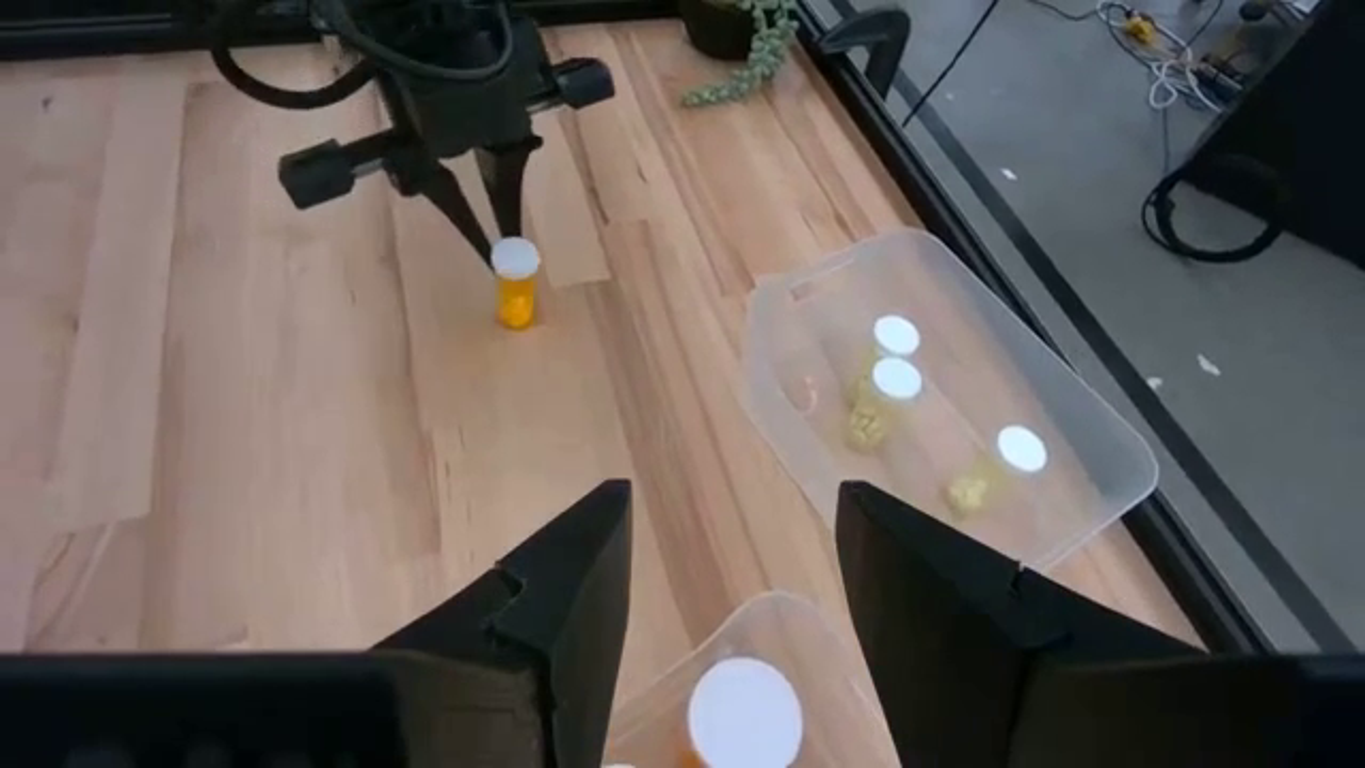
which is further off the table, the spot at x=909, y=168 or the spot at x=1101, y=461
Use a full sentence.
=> The one that's higher is the spot at x=1101, y=461.
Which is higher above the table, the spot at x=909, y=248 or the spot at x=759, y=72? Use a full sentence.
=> The one that's higher is the spot at x=909, y=248.
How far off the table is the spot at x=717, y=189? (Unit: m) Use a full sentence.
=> Measured up from the table, the spot at x=717, y=189 is at 0.000 m.
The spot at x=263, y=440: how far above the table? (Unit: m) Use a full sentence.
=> Measured up from the table, the spot at x=263, y=440 is at 0.000 m.
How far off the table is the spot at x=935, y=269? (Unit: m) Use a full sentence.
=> Relative to the table, the height of the spot at x=935, y=269 is 0.070 m.
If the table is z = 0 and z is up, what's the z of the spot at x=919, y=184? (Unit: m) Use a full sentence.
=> The spot at x=919, y=184 is 0.018 m above the table.
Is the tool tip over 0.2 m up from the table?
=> yes
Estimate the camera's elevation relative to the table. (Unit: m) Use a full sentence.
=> The camera is 0.359 m above the table.
